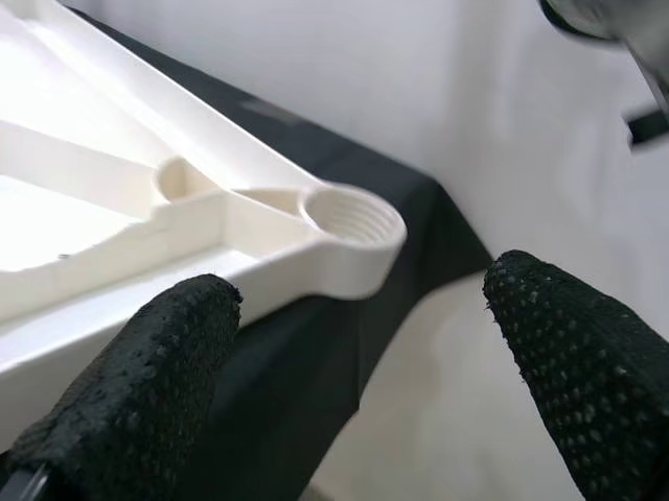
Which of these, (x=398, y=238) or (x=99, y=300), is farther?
(x=398, y=238)

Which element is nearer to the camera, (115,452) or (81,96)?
(115,452)

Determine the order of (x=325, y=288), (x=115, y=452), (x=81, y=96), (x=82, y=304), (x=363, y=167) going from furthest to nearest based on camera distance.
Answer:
(x=363, y=167)
(x=81, y=96)
(x=325, y=288)
(x=82, y=304)
(x=115, y=452)

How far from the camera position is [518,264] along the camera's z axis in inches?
3.63

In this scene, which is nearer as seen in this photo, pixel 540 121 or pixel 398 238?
pixel 398 238

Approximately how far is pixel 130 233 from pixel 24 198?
0.078 metres

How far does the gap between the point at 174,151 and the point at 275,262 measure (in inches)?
5.12

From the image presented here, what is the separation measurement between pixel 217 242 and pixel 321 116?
0.275 m

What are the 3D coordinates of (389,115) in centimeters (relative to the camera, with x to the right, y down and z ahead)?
(4.8, -12.7, 40.9)

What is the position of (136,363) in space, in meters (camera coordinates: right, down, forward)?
(-0.030, 0.017, 0.063)

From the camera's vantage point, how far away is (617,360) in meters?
0.064

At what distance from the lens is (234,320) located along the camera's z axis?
0.333 feet

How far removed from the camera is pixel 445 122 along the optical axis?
1.282 feet

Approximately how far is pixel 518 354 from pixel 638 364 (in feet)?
0.089

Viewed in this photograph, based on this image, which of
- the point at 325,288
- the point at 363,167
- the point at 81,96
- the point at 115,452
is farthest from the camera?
the point at 363,167

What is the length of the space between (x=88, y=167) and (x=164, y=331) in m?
0.192

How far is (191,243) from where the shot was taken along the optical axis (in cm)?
18.9

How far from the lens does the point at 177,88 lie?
31.5cm

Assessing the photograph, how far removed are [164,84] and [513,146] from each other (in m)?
0.290

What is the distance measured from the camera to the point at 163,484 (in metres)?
0.065

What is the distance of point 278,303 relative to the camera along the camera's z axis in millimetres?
183

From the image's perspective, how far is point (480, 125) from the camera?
0.380 metres

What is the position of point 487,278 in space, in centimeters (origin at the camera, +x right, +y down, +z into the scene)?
(3.5, 0.7, 10.1)
